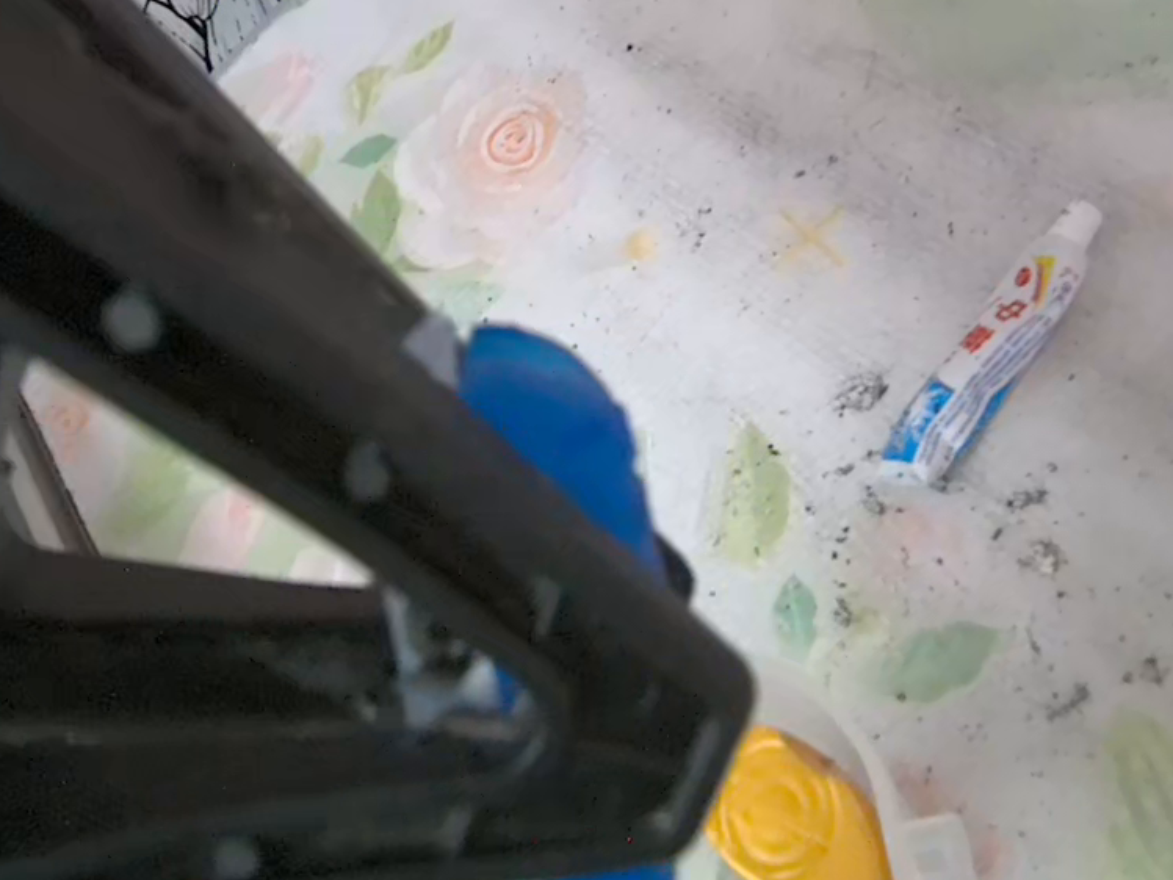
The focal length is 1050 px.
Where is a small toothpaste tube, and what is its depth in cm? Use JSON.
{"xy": [1029, 301], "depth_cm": 30.6}
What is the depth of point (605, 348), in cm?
37.2
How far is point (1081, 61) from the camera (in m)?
0.34
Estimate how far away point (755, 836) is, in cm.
17.3
